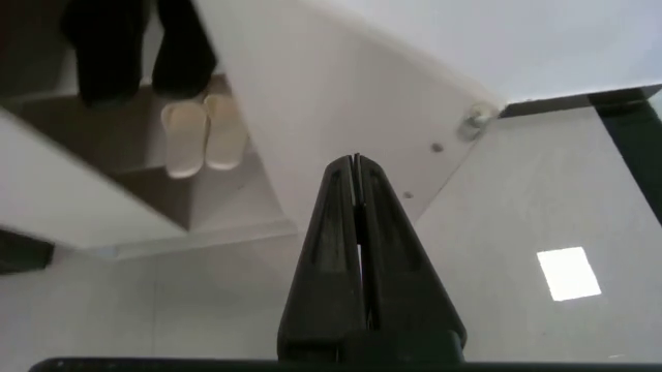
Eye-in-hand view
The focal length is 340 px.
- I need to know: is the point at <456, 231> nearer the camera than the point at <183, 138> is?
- no
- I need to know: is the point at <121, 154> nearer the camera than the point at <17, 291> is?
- yes
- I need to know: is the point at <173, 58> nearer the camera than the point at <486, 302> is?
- yes
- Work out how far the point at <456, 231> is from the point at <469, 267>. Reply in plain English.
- The estimated distance from the point at <469, 267> to the point at <456, 231> is 9.9 centimetres.
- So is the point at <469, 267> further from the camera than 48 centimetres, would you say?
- yes
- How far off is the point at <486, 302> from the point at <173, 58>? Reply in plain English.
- The vector from the point at <173, 58> to the point at <486, 302> has a length of 90.2 centimetres.
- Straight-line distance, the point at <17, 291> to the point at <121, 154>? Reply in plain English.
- The distance separating the point at <17, 291> and the point at <121, 154> is roughly 62.0 centimetres.
